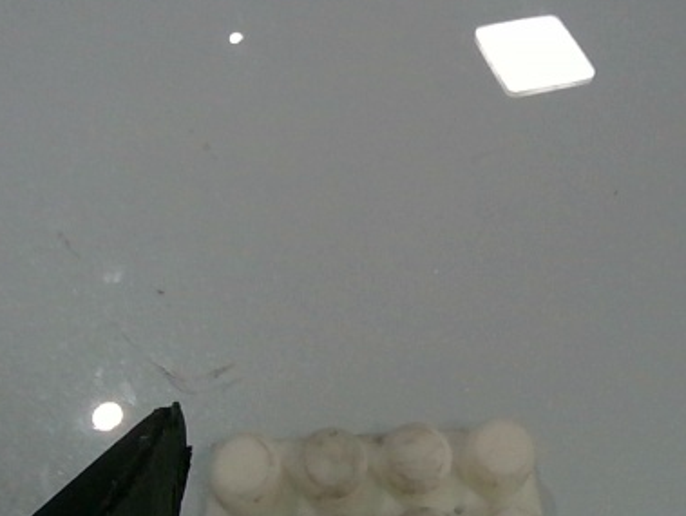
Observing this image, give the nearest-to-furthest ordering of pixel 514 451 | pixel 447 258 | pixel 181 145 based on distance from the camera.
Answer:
pixel 514 451 → pixel 447 258 → pixel 181 145

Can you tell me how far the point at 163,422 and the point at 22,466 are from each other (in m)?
0.234

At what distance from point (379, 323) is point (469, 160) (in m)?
0.119

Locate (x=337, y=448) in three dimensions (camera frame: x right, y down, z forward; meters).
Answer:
(-0.002, 0.071, 0.273)

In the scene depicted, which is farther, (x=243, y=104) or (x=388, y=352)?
(x=243, y=104)

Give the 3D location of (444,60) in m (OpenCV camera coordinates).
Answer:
(0.065, -0.125, 0.453)

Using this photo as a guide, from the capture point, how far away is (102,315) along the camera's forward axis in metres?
0.338

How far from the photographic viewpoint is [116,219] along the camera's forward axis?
0.374 metres

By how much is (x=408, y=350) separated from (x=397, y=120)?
0.155 metres

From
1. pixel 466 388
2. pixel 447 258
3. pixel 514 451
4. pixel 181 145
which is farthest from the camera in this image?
pixel 181 145

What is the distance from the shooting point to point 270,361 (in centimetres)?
32.1

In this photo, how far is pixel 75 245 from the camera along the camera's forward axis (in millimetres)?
364

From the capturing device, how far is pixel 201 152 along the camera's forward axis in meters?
0.403

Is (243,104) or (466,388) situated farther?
(243,104)

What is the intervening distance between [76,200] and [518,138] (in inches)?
9.54

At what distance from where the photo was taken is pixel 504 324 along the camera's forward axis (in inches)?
13.03

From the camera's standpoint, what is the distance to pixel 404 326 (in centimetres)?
33.1

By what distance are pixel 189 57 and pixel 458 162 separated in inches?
7.30

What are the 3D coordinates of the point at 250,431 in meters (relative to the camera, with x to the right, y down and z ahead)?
(-0.037, 0.071, 0.301)

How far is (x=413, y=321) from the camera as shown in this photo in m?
0.333

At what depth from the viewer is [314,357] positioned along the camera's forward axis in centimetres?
32.2

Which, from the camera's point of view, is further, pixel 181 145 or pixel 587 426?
pixel 181 145

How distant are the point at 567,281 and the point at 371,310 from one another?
9.7cm
